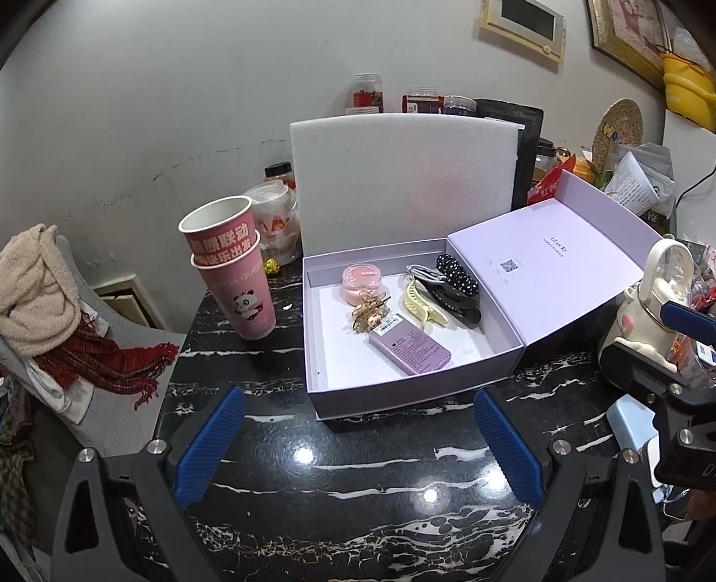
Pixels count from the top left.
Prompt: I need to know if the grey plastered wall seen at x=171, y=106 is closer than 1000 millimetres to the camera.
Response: yes

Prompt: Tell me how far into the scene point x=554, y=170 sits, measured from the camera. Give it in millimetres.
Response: 356 millimetres

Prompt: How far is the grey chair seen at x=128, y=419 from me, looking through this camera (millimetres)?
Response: 528 millimetres

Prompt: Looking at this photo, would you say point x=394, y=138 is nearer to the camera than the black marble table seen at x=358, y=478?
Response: no

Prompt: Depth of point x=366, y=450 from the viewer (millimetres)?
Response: 246 millimetres

